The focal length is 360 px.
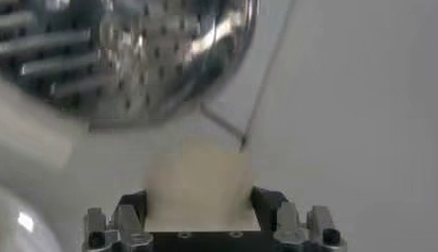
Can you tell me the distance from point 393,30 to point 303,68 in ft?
0.754

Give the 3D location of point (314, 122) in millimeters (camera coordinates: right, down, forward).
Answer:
(175, -6, 683)

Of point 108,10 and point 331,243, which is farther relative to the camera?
point 108,10

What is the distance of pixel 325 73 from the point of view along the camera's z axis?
27.20 inches

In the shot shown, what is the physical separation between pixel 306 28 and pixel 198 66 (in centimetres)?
36.7

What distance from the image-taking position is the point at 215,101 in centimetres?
59.8

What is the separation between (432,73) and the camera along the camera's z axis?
0.843m

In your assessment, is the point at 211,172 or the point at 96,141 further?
the point at 96,141

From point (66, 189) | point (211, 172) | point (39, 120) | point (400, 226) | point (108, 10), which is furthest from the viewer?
point (400, 226)

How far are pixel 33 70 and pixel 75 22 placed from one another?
0.209 feet

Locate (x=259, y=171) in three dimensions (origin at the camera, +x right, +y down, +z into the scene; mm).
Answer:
(67, 78, 630)

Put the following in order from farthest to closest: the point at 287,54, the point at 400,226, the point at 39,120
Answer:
the point at 400,226 → the point at 287,54 → the point at 39,120

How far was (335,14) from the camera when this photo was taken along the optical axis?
2.299 ft

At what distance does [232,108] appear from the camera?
24.26 inches

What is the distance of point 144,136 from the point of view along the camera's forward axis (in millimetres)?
524

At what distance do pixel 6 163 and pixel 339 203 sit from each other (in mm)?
570

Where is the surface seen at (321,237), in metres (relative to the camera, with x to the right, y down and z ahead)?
(0.045, 0.049, 0.163)

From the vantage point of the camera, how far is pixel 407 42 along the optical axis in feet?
2.590

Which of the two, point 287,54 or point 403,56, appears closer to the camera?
point 287,54

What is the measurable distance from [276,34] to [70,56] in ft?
1.474

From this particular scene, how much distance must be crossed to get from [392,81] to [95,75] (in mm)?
623

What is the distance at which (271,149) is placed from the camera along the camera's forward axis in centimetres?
65.3

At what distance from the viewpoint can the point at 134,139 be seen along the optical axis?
515mm
